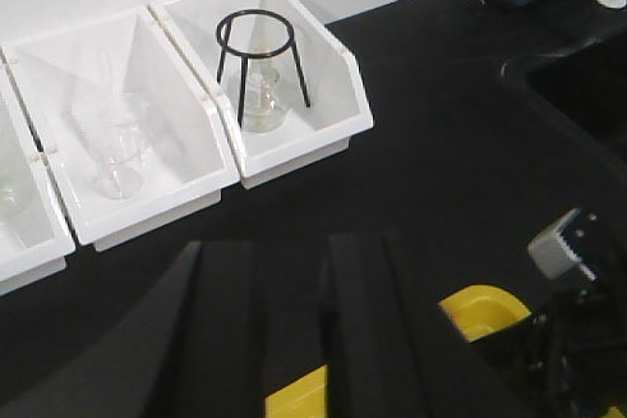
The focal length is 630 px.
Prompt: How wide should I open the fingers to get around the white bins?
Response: The white bins: about 15.0 cm.

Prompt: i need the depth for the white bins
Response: Close to 71.9 cm.

